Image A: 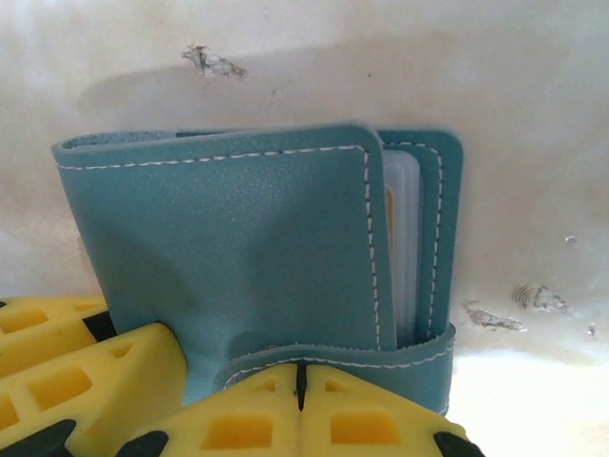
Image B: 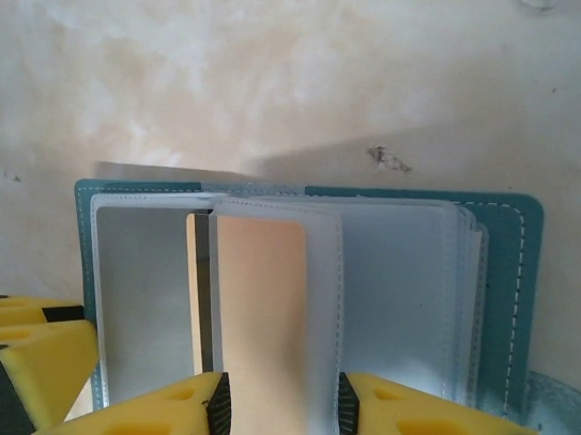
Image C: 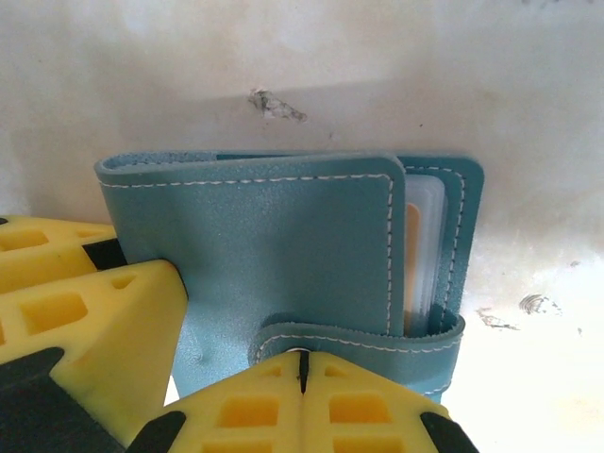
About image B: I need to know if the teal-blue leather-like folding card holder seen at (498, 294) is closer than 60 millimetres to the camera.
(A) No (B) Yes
(A) No
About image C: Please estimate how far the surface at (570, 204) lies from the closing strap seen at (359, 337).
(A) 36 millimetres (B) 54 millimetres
(B) 54 millimetres
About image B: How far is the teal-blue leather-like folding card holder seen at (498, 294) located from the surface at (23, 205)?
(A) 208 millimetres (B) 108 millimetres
(A) 208 millimetres
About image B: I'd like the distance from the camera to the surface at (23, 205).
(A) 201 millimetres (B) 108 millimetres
(A) 201 millimetres
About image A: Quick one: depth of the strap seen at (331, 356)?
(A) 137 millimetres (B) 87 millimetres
(B) 87 millimetres
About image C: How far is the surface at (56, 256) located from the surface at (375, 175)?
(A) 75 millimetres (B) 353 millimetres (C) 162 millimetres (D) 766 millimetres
(A) 75 millimetres
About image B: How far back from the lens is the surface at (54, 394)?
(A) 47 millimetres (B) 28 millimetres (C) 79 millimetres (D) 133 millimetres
(D) 133 millimetres
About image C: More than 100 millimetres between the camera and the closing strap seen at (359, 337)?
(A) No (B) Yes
(A) No
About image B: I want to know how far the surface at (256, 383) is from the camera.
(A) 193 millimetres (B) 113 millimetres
(B) 113 millimetres
